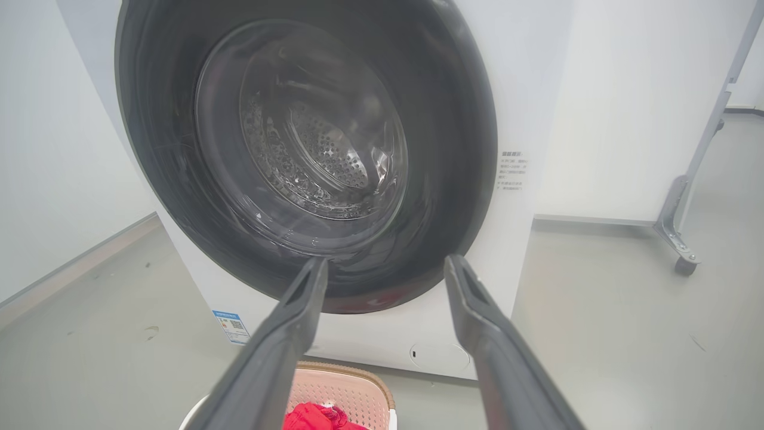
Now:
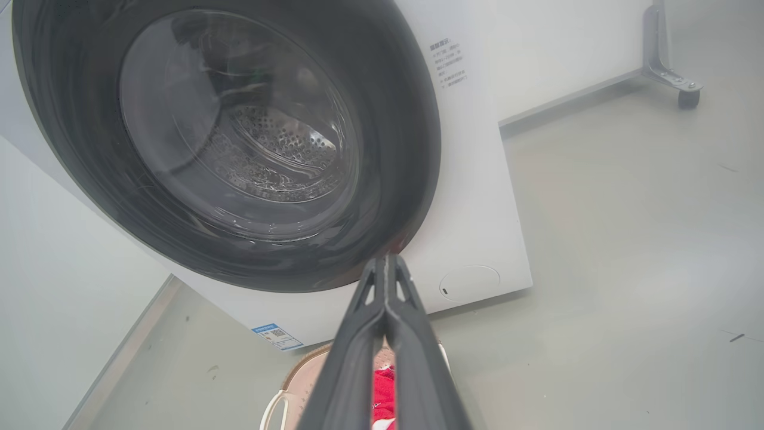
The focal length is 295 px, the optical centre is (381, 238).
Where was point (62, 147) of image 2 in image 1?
[128, 79]
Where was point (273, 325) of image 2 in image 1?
[236, 316]
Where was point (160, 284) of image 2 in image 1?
[137, 219]
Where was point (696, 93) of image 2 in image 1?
[693, 265]
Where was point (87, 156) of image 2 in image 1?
[147, 97]
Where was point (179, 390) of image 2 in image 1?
[107, 335]
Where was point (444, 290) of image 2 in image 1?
[413, 353]
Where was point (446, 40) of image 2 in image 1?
[519, 153]
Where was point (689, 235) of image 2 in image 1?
[646, 393]
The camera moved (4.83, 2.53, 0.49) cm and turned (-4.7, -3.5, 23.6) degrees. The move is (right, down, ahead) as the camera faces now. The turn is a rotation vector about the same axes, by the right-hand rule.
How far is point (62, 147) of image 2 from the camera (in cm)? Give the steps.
Same point in image 1: (128, 79)
Lens distortion: too large to triangulate
Depth by eye ~ 31.6 cm
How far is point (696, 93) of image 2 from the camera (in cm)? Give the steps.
Same point in image 1: (693, 265)
Lens distortion: too large to triangulate
Depth by eye ~ 72.3 cm
